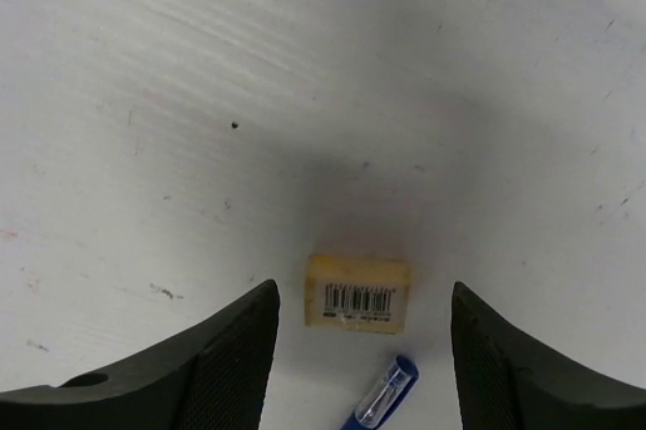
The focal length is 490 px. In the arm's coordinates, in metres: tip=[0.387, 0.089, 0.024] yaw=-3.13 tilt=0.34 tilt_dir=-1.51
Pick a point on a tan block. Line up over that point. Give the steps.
Tan block: at (358, 291)
Spot straight below the gripper: (363, 288)
Offset right in the image ≈ -0.002 m
Offset up in the image ≈ -0.001 m
Image right, in the arm's axes = (cos(yaw), sin(yaw)) = (cos(-3.13), sin(-3.13)) = (-1.000, -0.012)
Image up, in the arm's axes = (-sin(yaw), cos(yaw)) = (0.012, -1.000)
Move = offset right × image right + offset up × image up = -0.002 × (-1.000, -0.012) + (-0.001) × (0.012, -1.000) = (0.002, 0.001) m
Goal = tip + move = (0.387, 0.089) + (0.002, 0.001) = (0.389, 0.090) m
Distance to move = √(0.002² + 0.001²) = 0.002 m
Lined up before the move (within 0.02 m)? 0.002 < 0.02, so yes
